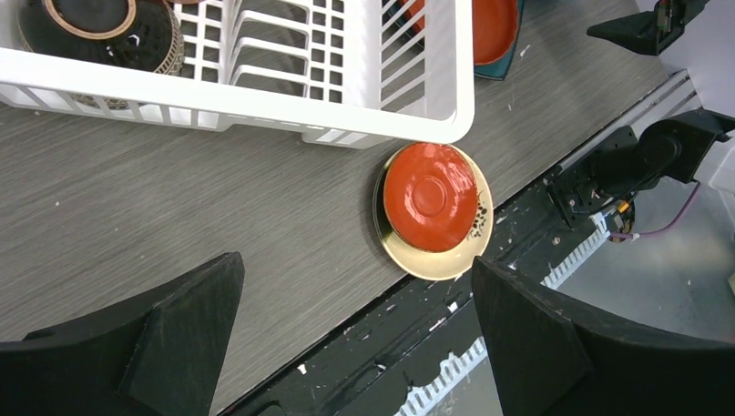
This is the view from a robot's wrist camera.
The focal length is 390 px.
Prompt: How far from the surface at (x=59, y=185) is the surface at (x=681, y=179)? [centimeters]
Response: 61.3

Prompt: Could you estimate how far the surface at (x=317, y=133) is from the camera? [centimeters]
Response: 34.1

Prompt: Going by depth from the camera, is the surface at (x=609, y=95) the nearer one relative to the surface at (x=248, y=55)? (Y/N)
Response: N.

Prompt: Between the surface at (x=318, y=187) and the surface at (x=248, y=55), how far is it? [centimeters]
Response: 14.3

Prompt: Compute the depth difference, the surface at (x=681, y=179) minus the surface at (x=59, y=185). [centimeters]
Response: 13.7

